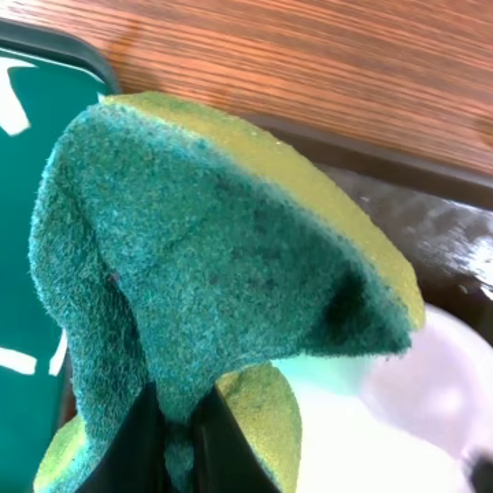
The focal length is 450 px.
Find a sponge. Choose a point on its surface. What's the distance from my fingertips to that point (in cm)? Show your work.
Where the fingertips would meet: at (179, 405), depth ≈ 9.5 cm
Sponge: at (217, 267), depth ≈ 7.6 cm
Forward = object depth − fingertip depth = 7.6 − 9.5 = -1.9 cm
Right of the fingertips ≈ 0.7 cm
Down from the fingertips ≈ -3.0 cm
Total distance = √(forward² + right² + down²) = √((-1.9)² + 0.7² + (-3.0)²) = 3.6 cm
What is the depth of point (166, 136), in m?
0.07
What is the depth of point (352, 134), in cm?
21.3
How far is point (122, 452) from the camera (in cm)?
6.4
